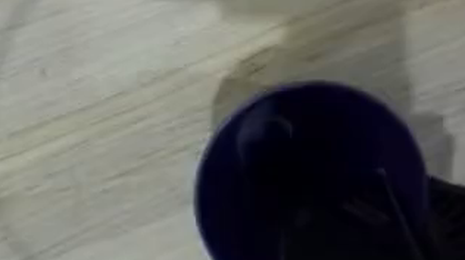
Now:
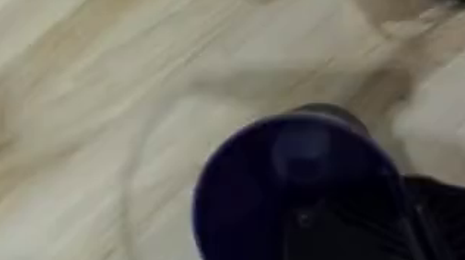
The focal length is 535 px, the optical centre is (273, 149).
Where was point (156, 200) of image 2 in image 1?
[355, 17]
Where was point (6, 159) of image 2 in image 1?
out of view
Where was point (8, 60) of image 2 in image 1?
out of view
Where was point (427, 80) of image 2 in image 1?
out of view
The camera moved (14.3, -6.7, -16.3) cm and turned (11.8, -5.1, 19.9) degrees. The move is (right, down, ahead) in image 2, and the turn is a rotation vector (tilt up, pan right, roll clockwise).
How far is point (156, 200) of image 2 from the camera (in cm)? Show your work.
Match in image 1: (355, 17)
Lens distortion: small
With the camera's turn undone = (355, 17) rotated by (-11.8, 5.1, -19.9) degrees = (370, 99)
Disparity in x = 370 - 156 = 214 px
Pixels from centre = 370 - 273 = 97 px
Depth = (focal length × move right - pixels from centre × move ahead) / disparity = (535 × 14.3 - 97 × (-16.3)) / 214 = (7650.5 - (-1581.1)) / 214 = 9231.6 / 214 = 43.1 cm
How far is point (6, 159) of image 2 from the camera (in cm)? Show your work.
Match in image 1: out of view, so can't triangulate
Estimated depth ≈ 43.6 cm
